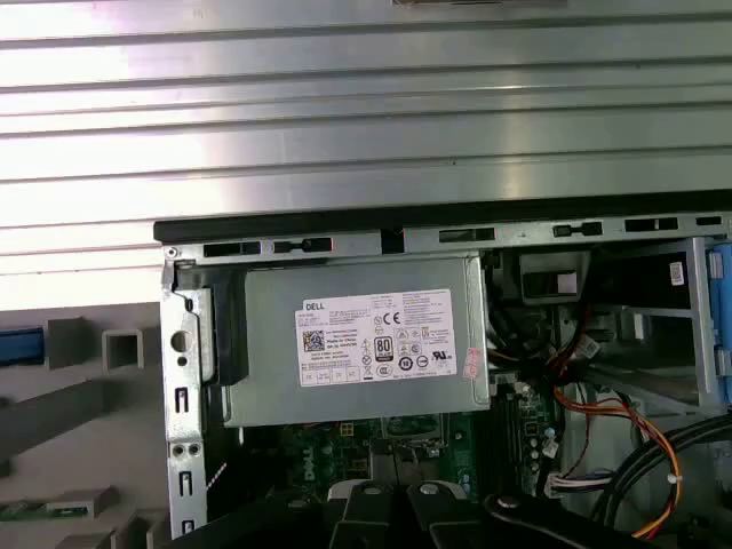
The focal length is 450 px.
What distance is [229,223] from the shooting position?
21.2cm

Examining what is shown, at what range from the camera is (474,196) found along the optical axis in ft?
1.264

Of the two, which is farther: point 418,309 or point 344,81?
point 344,81

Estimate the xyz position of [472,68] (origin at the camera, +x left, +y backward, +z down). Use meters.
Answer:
(-0.092, -0.387, -0.182)

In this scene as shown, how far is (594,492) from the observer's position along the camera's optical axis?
34.0 cm

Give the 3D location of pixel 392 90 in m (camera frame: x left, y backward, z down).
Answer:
(-0.023, -0.386, -0.161)

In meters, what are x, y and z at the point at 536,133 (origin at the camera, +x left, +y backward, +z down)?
(-0.147, -0.387, -0.126)

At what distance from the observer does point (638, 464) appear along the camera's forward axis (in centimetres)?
29.5

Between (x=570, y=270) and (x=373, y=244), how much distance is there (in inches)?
4.00

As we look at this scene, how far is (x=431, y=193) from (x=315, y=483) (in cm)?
25.4

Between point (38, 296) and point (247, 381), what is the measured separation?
26.8 cm

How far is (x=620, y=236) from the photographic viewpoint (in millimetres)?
217

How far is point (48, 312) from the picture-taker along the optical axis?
1.221 feet

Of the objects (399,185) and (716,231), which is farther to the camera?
(399,185)

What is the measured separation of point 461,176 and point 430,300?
19.6cm

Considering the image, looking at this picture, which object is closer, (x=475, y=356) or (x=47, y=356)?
(x=475, y=356)

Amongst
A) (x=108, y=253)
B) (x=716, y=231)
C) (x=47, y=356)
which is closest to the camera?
(x=716, y=231)

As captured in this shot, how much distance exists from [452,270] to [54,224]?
13.56 inches

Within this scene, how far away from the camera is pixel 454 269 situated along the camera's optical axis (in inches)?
8.77

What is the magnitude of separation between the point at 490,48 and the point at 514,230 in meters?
0.249

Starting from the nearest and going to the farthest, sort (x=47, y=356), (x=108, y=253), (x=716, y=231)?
(x=716, y=231), (x=47, y=356), (x=108, y=253)

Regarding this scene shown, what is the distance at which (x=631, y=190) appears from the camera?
0.388 m

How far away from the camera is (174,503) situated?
202mm
